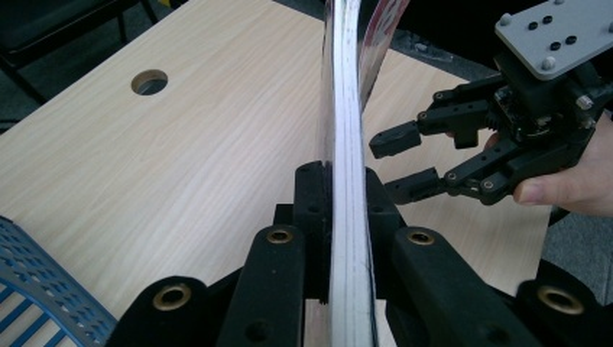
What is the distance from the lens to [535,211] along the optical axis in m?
0.346

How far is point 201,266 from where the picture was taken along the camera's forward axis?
0.312m

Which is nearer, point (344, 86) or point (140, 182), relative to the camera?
point (344, 86)

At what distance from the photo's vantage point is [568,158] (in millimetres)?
189

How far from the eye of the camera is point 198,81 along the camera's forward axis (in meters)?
0.434

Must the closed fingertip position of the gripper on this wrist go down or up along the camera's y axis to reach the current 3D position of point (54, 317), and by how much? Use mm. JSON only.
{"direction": "down", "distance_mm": 87}

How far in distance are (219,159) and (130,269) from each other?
147 millimetres

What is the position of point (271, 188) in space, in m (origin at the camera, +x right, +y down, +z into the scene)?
(-0.040, 0.017, 0.356)

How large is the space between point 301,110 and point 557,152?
0.285 m

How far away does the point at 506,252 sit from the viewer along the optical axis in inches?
12.75

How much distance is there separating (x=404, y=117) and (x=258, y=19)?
0.287m

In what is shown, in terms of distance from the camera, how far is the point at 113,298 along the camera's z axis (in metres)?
0.295

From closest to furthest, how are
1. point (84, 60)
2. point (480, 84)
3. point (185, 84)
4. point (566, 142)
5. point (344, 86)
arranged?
point (344, 86) → point (566, 142) → point (480, 84) → point (185, 84) → point (84, 60)

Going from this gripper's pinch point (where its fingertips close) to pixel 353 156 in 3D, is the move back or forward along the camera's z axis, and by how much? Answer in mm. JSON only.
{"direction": "back", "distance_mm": 36}

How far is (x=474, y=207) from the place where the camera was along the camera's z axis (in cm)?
34.9

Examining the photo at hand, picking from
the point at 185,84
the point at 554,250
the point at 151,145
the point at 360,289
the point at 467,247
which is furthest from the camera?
the point at 554,250

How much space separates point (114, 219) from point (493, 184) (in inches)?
13.90

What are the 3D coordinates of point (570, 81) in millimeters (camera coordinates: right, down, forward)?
(136, -47, 161)

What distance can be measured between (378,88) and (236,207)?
9.84 inches

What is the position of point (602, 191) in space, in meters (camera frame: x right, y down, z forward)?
(0.191, 0.012, 0.201)

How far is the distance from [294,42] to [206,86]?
0.151 metres

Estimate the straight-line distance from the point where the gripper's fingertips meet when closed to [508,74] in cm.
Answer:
13.9

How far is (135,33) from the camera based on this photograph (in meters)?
1.440

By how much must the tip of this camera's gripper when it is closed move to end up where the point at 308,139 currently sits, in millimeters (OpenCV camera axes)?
(-7, -50, 277)

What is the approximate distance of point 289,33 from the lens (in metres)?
0.488

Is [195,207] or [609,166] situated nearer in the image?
[609,166]
